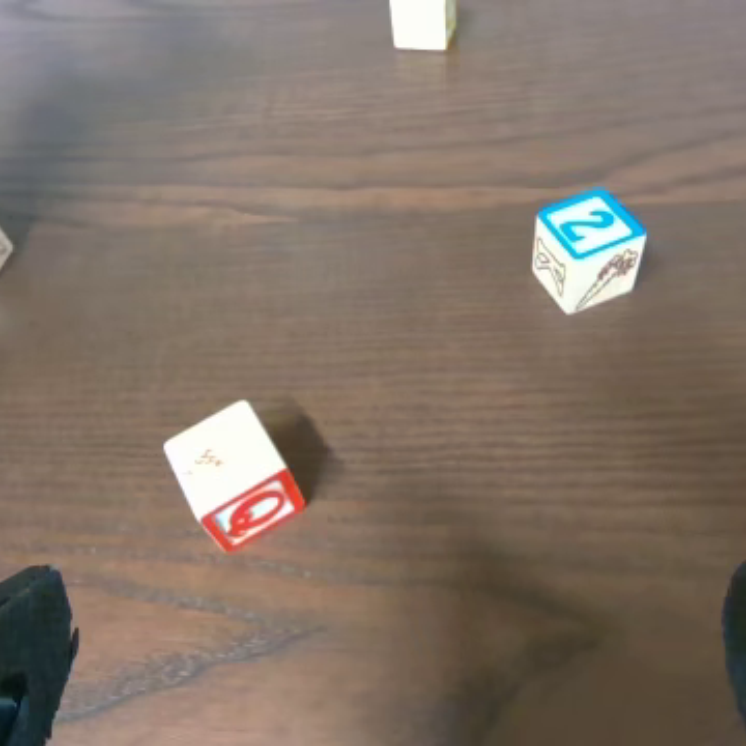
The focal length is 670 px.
Input: how wide is the white cube at pixel <589, 245>, more than 2.4 cm?
A: No
B: Yes
Output: B
Input: How much is the width of the block at pixel <231, 469>?
A: 3 cm
B: 5 cm
Output: A
Input: Which one is closer up, the block at pixel <231, 469> or the white cube at pixel <589, 245>?
A: the white cube
B: the block
Output: B
